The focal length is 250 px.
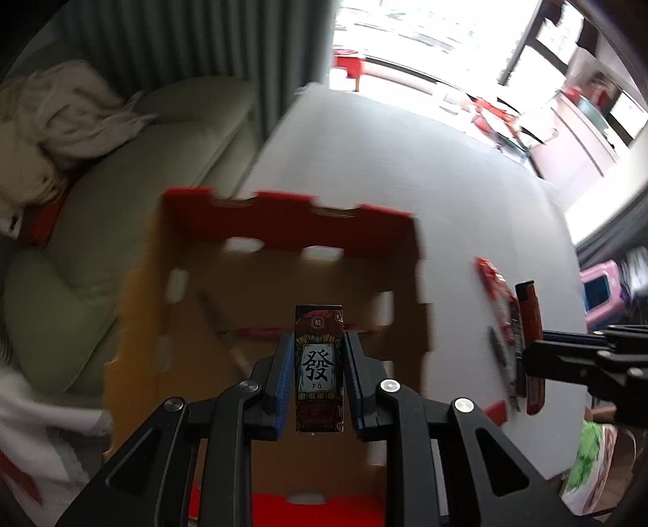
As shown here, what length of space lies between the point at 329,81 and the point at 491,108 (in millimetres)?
1619

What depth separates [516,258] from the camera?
328mm

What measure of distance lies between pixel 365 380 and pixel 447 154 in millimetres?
489

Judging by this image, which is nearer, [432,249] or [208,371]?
[208,371]

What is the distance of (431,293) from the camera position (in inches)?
11.18

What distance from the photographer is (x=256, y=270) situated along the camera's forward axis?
26.6cm

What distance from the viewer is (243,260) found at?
268mm

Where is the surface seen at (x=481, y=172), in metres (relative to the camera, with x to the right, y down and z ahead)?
(0.340, -0.214, 0.405)

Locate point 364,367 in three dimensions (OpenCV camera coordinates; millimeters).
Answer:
(18, 37, 92)

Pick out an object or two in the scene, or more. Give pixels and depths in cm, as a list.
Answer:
- open cardboard box (284, 251): 27.8 cm
- pale green sofa (122, 170): 40.4 cm

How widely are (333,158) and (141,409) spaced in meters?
0.404

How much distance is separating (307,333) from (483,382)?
0.269 metres

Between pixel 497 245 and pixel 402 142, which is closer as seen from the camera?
pixel 497 245

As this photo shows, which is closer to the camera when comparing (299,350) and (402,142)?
(299,350)

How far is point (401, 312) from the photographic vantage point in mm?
241

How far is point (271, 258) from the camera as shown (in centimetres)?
27.3

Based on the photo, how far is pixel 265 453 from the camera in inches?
7.59

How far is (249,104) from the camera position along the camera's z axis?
0.577 m
